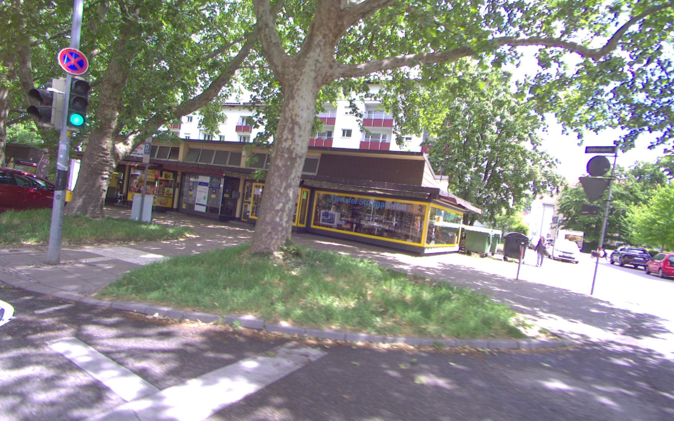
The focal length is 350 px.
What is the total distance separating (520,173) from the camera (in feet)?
72.1

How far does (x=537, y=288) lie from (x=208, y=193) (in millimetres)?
15047

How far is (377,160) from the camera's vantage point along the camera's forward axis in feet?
50.1

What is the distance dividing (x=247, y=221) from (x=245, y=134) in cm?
3799

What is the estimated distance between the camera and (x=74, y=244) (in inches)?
312

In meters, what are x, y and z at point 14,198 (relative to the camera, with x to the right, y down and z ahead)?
(-9.77, -0.63, 10.45)

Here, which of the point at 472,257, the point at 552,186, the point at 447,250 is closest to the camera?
the point at 447,250

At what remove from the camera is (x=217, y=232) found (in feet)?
42.0

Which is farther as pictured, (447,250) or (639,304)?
(447,250)

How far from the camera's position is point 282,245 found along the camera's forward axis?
6.96 meters

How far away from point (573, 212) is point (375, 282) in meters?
71.7

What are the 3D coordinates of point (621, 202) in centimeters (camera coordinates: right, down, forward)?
(4258, -259, 5216)

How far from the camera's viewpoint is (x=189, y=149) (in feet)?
65.3

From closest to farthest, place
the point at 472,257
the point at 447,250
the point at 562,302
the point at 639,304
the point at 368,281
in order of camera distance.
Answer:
the point at 368,281
the point at 562,302
the point at 639,304
the point at 447,250
the point at 472,257

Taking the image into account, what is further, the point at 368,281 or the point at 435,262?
the point at 435,262

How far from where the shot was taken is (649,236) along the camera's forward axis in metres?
35.1

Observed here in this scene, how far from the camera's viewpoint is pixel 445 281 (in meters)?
8.45

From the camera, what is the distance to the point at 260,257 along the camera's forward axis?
21.5 feet

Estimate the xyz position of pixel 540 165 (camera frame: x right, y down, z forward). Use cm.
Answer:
(1399, -364, 2398)

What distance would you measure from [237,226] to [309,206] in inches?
136

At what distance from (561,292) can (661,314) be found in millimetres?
2214

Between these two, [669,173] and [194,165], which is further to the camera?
[669,173]

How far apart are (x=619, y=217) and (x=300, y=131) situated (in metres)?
63.5
